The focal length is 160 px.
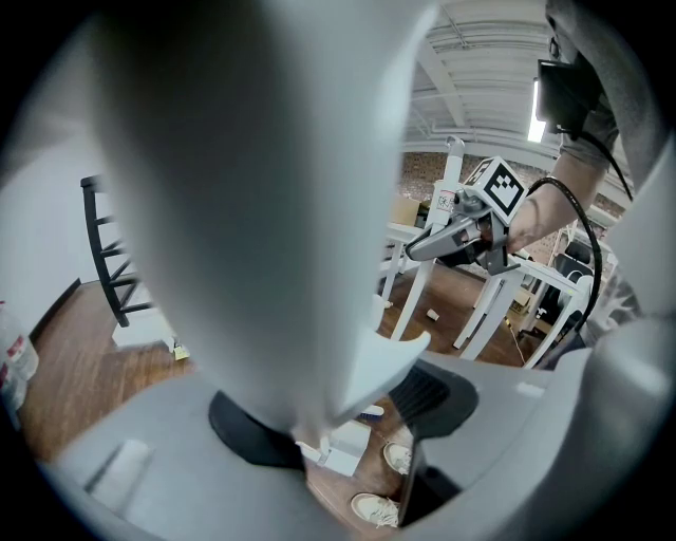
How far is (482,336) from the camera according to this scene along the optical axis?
515 mm

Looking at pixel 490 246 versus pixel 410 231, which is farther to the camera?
pixel 410 231

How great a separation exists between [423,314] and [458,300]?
0.83 meters

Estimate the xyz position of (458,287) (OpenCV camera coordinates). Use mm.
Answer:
(1854, 303, 2226)

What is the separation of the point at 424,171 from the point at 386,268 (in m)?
2.74

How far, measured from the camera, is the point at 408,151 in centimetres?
324.5

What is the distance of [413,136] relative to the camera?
306.9cm

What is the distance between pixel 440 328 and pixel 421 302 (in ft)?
1.36

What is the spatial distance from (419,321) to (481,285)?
7.408 ft

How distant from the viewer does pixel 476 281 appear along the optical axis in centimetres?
267.0

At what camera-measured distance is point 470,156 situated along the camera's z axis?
90.22 inches

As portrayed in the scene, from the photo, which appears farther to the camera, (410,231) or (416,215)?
(416,215)

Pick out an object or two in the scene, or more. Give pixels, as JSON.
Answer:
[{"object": "broad pale grey handle", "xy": [275, 211]}]

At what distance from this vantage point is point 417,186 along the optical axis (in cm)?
330.4

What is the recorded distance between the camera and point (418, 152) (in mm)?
3077

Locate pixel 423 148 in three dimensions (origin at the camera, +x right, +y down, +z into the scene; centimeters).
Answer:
(184.3, -277.2, 293.8)

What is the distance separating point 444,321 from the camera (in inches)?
53.20

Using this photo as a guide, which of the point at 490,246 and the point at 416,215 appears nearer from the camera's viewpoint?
the point at 490,246
